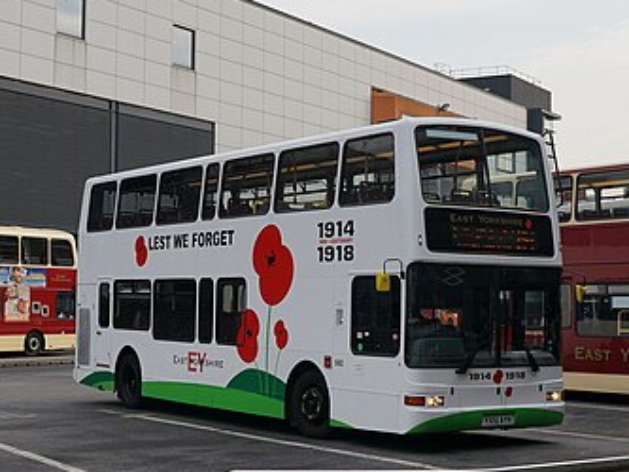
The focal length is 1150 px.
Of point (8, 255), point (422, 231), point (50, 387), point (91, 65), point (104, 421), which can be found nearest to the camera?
point (422, 231)

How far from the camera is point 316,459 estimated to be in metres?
13.3

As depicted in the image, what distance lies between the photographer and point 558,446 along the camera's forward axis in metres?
14.6

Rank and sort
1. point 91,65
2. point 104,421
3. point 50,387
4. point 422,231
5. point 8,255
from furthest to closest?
1. point 91,65
2. point 8,255
3. point 50,387
4. point 104,421
5. point 422,231

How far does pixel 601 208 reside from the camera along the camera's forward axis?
20.8 m

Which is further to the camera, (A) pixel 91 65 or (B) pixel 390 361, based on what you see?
(A) pixel 91 65

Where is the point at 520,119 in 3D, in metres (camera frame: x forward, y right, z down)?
(79.65, 14.27, -8.04)

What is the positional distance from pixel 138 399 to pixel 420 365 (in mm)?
7443

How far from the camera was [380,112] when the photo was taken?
2444 inches

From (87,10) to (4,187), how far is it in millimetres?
8523

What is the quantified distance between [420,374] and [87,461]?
3.97 metres

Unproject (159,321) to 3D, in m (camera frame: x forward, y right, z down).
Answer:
(18.75, -2.51, 1.39)

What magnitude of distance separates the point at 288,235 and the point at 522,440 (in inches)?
167

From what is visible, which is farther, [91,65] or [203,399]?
[91,65]

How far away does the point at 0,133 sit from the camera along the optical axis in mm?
43338

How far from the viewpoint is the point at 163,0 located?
165 ft

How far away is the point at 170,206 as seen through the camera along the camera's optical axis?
18661 millimetres

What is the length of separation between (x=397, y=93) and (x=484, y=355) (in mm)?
51327

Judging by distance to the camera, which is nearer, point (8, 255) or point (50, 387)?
point (50, 387)

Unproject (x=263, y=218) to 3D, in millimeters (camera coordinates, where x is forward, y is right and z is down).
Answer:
(16432, -722, -254)

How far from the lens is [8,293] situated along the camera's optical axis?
1350 inches

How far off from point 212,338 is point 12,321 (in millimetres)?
18418

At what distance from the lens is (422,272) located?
13.8 meters
